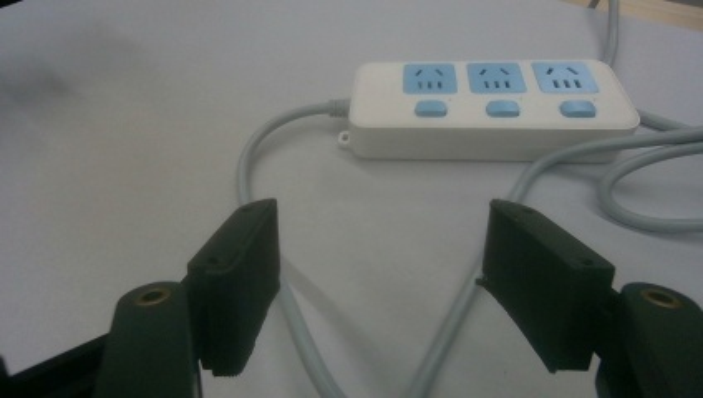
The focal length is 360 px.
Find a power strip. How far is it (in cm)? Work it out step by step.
Position in the image: (491, 110)
Endpoints: (350, 110), (635, 110)
Apparent size = 635 - 350 = 285 px
Physical size: about 16.4 cm
Depth = focal length * physical size / apparent size = 360 * 16.4 / 285 = 20.7 cm
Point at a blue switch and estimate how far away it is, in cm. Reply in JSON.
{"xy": [430, 108], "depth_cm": 21.5}
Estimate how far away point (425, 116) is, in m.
0.21
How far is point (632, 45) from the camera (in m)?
0.29
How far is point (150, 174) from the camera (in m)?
0.25
